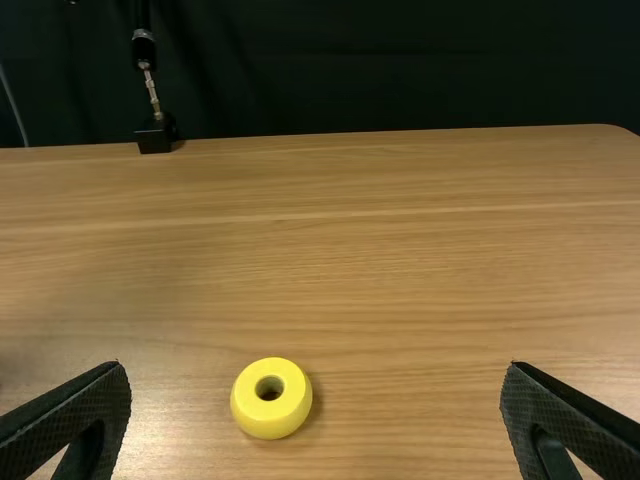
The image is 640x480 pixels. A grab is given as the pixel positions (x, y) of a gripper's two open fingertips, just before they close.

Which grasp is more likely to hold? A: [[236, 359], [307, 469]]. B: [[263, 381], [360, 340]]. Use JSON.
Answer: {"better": "A", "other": "finger_hits_object"}

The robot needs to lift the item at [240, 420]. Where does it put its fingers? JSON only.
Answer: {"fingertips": [[216, 418], [328, 391]]}

